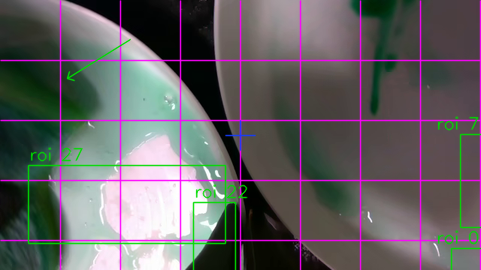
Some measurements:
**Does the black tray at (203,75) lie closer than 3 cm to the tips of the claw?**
no

